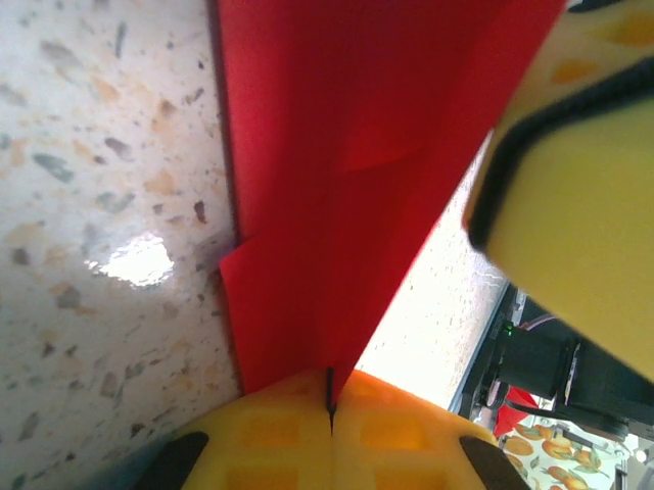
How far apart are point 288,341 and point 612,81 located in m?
0.066

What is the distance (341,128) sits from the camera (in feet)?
0.242

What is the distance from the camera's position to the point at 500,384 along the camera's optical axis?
0.405m

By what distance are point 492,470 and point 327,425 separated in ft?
0.083

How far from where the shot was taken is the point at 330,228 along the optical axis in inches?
3.15

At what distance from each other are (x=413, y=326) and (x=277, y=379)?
98 millimetres

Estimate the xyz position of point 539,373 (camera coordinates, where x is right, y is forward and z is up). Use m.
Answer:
(0.209, 0.388, -0.127)

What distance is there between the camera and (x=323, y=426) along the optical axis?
0.065 meters

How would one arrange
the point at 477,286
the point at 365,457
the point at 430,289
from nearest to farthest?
the point at 365,457, the point at 430,289, the point at 477,286

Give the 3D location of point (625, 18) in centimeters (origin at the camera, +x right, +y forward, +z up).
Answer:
(4.1, 5.4, 3.1)

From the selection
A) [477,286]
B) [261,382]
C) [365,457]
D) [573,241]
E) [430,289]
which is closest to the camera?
[573,241]

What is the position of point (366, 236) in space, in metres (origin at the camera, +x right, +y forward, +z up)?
(0.008, 0.082, 0.002)

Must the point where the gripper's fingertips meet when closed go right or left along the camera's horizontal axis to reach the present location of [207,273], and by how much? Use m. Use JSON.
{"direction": "left", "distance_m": 0.020}

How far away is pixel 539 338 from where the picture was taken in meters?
0.402

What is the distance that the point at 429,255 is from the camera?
164mm

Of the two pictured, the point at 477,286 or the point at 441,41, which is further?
the point at 477,286

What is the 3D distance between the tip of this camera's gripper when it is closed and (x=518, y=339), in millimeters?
372

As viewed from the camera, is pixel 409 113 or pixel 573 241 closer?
pixel 573 241

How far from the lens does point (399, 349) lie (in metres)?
0.159

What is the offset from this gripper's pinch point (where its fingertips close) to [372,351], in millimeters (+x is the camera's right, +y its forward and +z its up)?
(14, 40, -2)

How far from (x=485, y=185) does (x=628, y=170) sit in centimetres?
1.2

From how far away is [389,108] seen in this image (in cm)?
7.5

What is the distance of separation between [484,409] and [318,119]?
1.546 feet

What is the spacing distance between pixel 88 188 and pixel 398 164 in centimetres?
5.4

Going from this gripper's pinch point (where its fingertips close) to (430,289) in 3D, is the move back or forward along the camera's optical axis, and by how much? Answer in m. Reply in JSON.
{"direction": "forward", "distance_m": 0.083}

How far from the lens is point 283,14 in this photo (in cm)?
5.8

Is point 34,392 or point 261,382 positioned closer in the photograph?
point 34,392
